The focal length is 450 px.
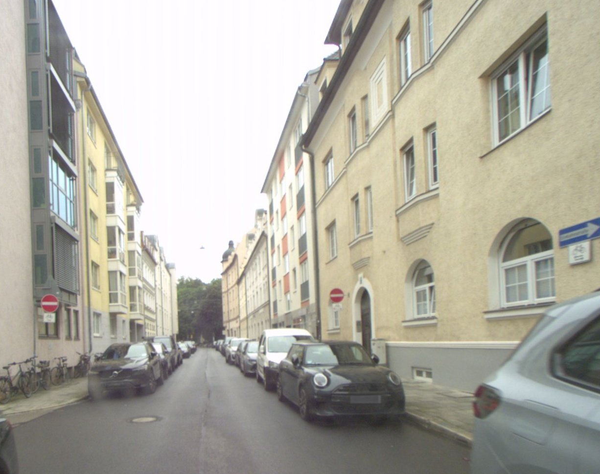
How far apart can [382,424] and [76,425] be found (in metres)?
5.89

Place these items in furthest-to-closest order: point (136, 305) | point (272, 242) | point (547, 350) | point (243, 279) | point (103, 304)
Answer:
1. point (243, 279)
2. point (272, 242)
3. point (136, 305)
4. point (103, 304)
5. point (547, 350)

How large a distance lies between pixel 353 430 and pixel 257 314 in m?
44.7

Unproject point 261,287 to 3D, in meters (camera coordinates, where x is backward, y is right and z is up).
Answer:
(-46.89, -4.23, -5.16)

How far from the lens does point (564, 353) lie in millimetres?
2319

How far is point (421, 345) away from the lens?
12.6 m

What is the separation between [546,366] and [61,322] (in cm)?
1748

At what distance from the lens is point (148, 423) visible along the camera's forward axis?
7.82 meters

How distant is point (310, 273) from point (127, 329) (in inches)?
550

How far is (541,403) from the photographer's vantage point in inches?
90.4

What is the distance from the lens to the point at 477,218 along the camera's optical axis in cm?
1072

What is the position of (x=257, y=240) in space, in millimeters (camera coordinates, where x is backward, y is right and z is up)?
(-51732, -5166, -403)

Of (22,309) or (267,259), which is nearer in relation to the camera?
(22,309)

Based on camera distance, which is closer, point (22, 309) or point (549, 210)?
point (549, 210)

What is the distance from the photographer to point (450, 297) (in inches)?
450

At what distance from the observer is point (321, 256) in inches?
908

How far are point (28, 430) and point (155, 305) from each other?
139 feet

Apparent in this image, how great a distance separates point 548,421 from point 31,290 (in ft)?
49.3

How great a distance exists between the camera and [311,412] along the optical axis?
24.1 ft

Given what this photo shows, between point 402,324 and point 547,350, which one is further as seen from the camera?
point 402,324

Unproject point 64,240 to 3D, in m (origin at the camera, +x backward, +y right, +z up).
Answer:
(-15.11, -8.49, 0.04)

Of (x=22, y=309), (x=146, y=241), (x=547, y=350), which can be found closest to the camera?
(x=547, y=350)

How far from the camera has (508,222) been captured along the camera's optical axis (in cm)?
971
